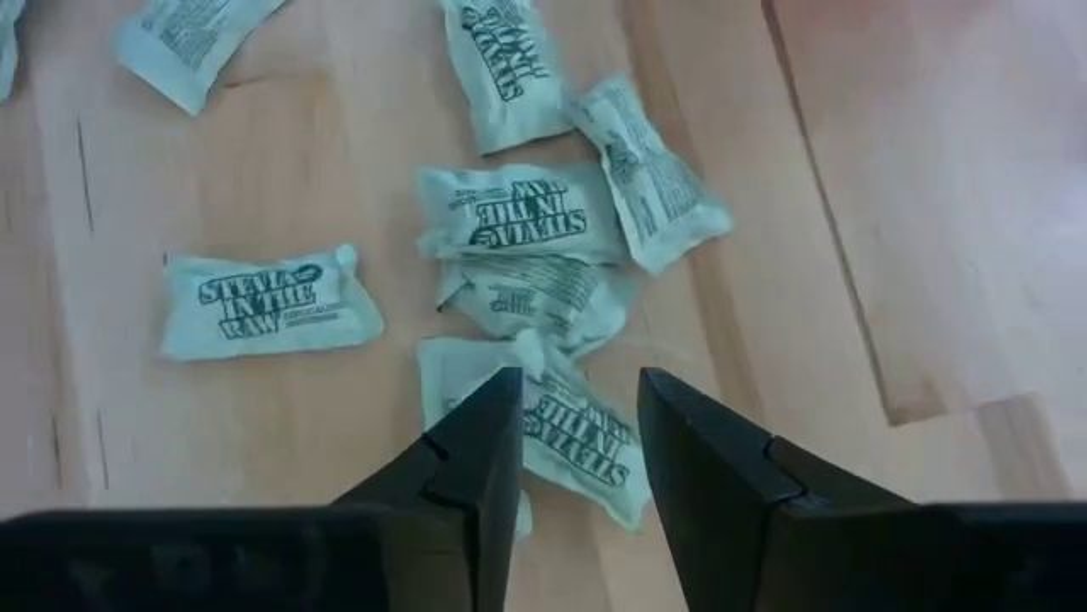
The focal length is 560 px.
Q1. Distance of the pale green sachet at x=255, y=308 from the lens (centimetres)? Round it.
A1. 15 cm

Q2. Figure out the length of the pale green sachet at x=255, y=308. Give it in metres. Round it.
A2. 0.05 m

